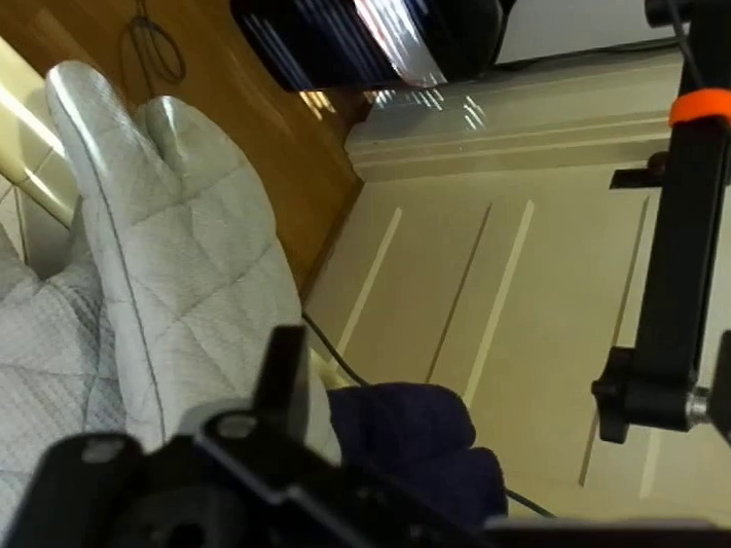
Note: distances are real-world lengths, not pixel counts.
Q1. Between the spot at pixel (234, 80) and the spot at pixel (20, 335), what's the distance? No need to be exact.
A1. About 148 centimetres.

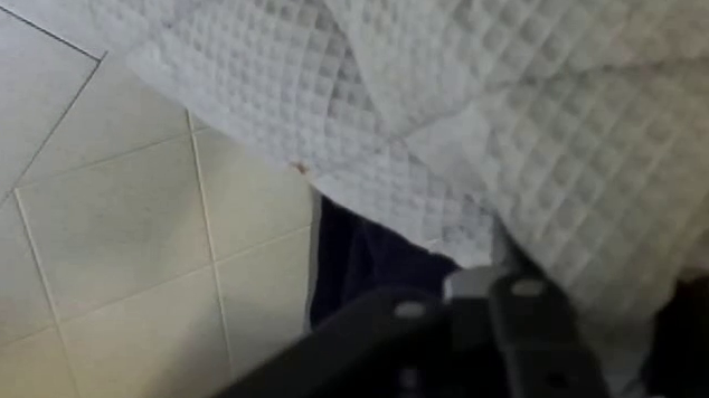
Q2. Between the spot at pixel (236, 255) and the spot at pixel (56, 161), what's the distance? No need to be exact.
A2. About 15 centimetres.

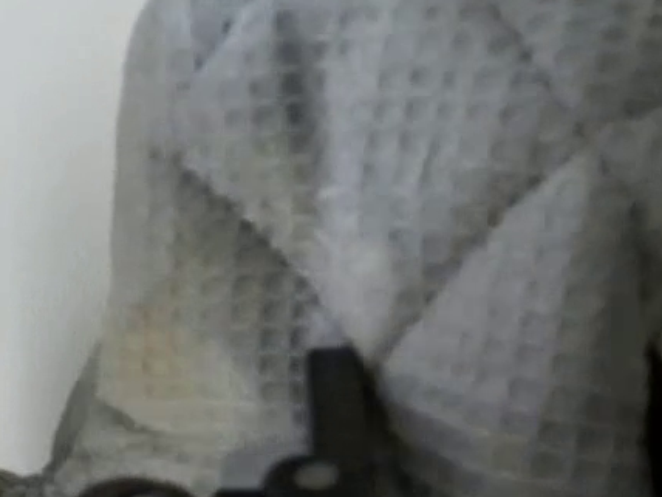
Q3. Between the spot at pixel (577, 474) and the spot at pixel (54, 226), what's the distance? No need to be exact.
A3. About 16 centimetres.

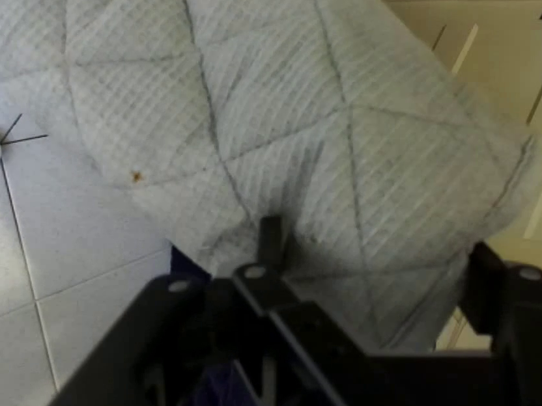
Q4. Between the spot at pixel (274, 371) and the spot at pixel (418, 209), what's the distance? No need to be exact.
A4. About 6 centimetres.

